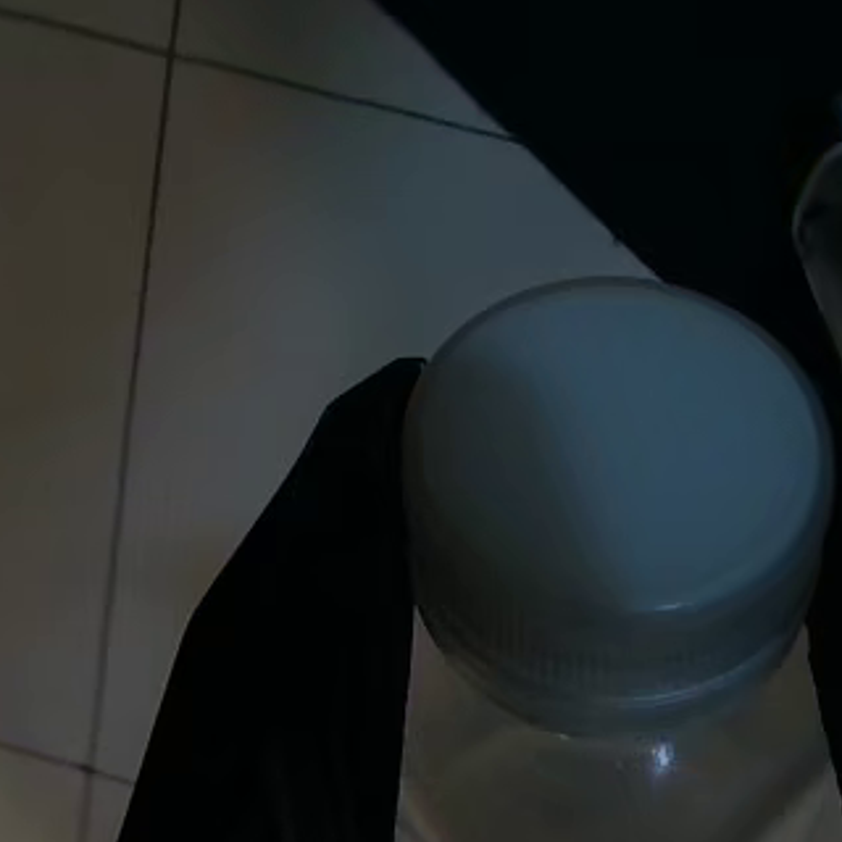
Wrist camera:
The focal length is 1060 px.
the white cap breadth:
3.3 centimeters.
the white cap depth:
8.3 centimeters.
